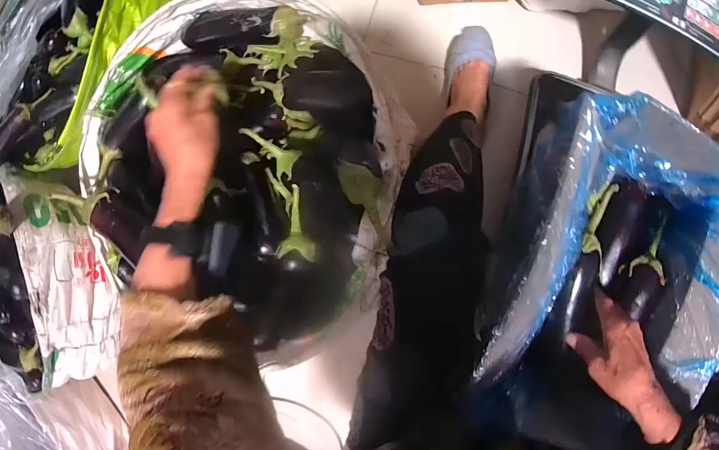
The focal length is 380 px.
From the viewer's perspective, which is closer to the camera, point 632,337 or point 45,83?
point 632,337

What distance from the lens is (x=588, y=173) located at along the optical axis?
0.306 meters

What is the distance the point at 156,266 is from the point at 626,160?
1.604 feet

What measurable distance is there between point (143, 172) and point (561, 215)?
1.964ft

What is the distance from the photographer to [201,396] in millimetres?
273

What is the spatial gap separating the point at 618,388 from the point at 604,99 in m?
0.272

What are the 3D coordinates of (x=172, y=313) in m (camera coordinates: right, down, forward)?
(-0.164, 0.079, 0.297)

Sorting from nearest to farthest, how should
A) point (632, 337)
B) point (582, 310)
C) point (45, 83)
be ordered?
1. point (632, 337)
2. point (582, 310)
3. point (45, 83)

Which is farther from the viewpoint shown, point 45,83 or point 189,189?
point 45,83

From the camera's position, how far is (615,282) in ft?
1.329

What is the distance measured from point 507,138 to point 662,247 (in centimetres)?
35.1

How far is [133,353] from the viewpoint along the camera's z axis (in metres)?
0.273

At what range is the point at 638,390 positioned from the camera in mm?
261

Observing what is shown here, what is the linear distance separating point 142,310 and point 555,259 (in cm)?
38.0

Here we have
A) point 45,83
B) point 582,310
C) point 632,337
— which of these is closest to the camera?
point 632,337

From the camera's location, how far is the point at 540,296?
326 mm

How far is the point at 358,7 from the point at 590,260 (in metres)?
0.647

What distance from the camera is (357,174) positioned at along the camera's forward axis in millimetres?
392

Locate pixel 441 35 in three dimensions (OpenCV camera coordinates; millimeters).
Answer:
(167, -368, 660)

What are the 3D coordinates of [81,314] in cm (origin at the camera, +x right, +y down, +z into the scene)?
(-59.1, 19.7, 62.7)

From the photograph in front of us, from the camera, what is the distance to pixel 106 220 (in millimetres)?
431

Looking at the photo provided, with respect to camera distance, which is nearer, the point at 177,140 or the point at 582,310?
the point at 177,140

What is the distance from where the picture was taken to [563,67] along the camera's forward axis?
617mm
